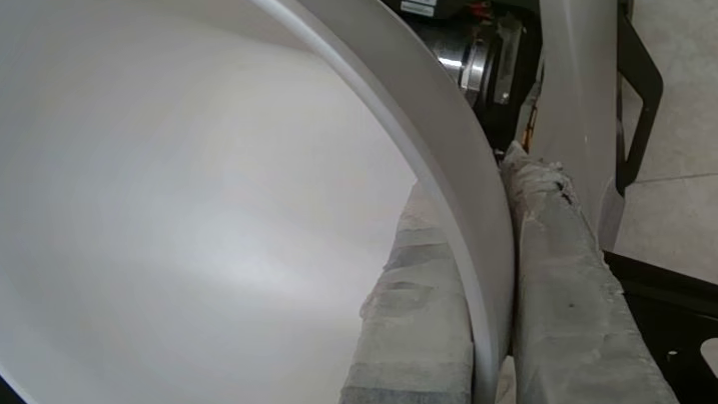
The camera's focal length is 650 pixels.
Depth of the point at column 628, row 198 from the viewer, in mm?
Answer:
I'd say 982 mm.
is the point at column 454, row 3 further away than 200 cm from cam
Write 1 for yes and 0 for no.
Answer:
0
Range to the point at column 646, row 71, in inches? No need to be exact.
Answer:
The camera is 28 in from the point at column 646, row 71.
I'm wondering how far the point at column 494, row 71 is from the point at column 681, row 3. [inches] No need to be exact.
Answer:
They're about 12 in apart.
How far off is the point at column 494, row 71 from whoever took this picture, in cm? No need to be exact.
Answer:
The camera is 79 cm from the point at column 494, row 71.
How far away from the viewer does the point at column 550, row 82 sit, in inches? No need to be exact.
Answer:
About 29 in from the camera.
